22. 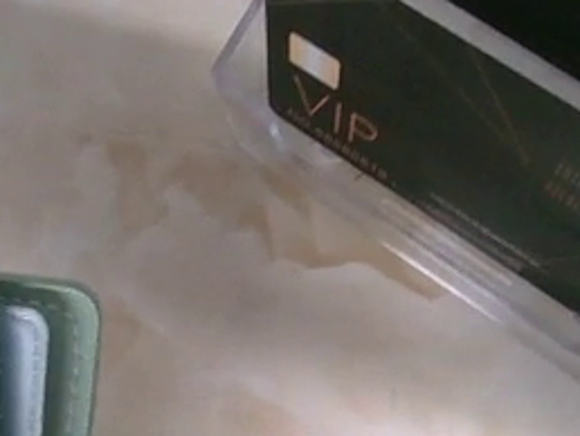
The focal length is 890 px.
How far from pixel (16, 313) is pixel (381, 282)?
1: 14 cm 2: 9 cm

2

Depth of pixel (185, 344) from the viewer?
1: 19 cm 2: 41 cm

1

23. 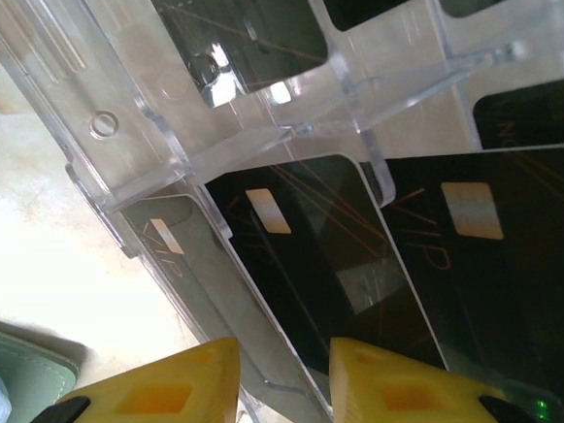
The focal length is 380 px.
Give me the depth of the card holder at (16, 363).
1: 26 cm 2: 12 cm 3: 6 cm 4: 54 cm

2

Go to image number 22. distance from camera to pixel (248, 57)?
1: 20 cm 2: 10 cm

1

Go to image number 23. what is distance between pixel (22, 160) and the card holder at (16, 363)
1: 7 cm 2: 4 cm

1

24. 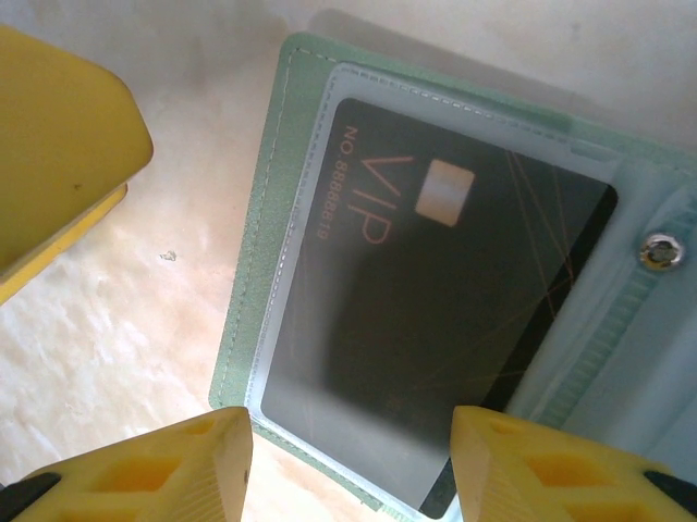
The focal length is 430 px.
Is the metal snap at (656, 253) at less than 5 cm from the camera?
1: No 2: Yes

1

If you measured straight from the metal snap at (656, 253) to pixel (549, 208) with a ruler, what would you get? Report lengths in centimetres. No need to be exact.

2 cm.

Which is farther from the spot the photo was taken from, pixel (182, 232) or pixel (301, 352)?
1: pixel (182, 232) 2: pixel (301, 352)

1

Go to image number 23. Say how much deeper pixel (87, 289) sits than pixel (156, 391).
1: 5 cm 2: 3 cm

1

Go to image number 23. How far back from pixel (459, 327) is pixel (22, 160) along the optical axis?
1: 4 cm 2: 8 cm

1

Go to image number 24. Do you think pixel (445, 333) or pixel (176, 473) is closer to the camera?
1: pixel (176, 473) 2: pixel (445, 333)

1

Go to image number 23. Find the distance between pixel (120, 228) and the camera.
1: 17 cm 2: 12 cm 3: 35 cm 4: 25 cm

2

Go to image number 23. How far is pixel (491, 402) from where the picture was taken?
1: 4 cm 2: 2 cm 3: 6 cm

3

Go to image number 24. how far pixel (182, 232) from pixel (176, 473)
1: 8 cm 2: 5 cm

1

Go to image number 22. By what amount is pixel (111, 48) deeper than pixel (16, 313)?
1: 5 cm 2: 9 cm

2

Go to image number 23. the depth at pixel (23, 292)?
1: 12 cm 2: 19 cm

1

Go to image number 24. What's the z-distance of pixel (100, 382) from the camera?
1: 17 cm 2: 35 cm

1

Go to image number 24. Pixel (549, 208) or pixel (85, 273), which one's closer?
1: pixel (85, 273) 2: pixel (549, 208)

2

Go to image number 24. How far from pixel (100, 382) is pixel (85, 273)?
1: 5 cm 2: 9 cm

1

